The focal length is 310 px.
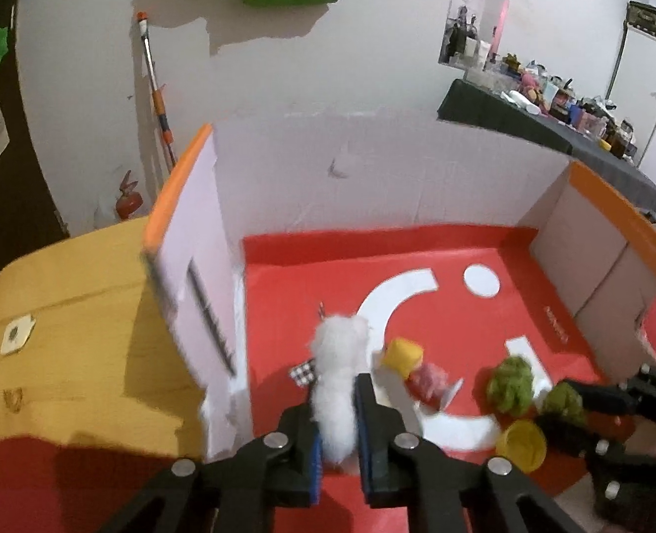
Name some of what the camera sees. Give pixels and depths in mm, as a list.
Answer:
- white fluffy toy [340,359]: 113 mm

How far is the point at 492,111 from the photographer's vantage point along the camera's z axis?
2.967ft

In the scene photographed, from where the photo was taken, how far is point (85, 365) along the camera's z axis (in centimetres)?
15.4

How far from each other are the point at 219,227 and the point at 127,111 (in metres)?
1.167

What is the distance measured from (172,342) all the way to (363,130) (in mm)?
171

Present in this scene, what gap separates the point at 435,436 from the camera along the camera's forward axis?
0.134 m

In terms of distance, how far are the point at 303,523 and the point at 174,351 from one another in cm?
12.7

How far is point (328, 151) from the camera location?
15.5 centimetres

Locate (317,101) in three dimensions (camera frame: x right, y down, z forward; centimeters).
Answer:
(-4.8, -65.3, 107.8)

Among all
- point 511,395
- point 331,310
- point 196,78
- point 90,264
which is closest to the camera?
point 511,395

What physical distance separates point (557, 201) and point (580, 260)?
0.055 meters

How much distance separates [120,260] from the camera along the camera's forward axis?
0.228 metres

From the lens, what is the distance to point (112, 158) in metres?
0.978

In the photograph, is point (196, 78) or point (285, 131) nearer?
point (285, 131)

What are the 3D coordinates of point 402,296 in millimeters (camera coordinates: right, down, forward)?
(51, 20, 203)

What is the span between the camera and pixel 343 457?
0.277ft

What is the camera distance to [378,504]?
0.059 m

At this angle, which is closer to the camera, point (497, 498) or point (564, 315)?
point (497, 498)
